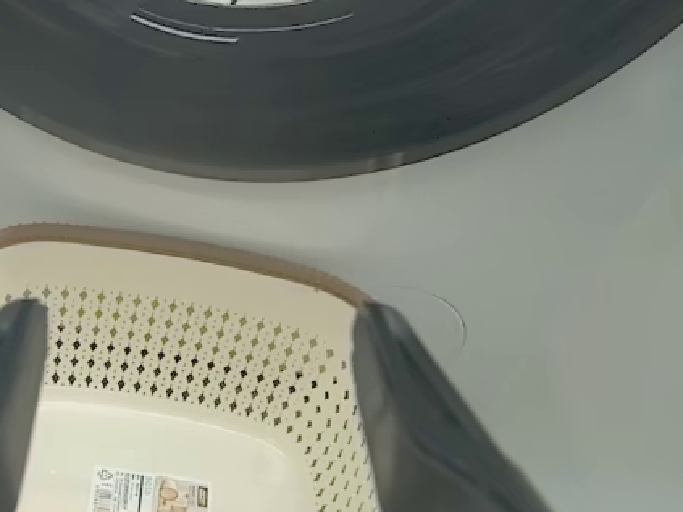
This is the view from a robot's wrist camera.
Measured from the camera, the point at [662, 335] is 83.2 centimeters away.
In the comparison between the point at [452, 352] and the point at [325, 94], the closer to the camera is the point at [325, 94].
Seen from the camera, the point at [244, 506] lies further off than the point at [49, 20] by about 17.4 centimeters.
